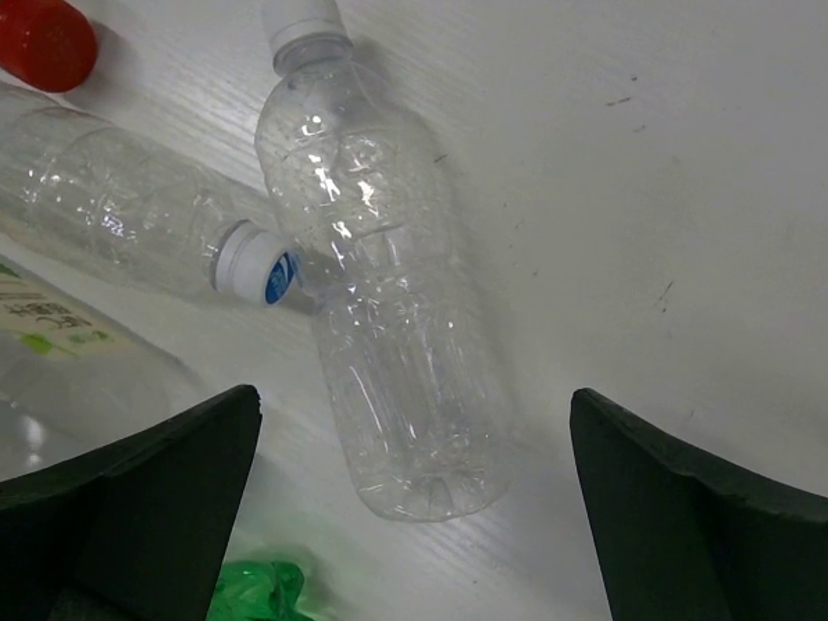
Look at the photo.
> Would nudging the camera rightward bring the white cap at 256,264 closer to the middle of the view? Format: JSON
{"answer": "no"}
> For someone facing the camera, would it be right to tell them the white cap at 256,264 is on their left compared to the red cap at 42,40? Format: JSON
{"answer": "yes"}
> If you ran np.flipud on the photo, which side would the red cap at 42,40 appear on, left or right? Format: JSON
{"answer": "left"}
> In a coordinate system for this image where y increases upward, would the red cap at 42,40 get a lower y value than the white cap at 256,264? Format: JSON
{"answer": "no"}
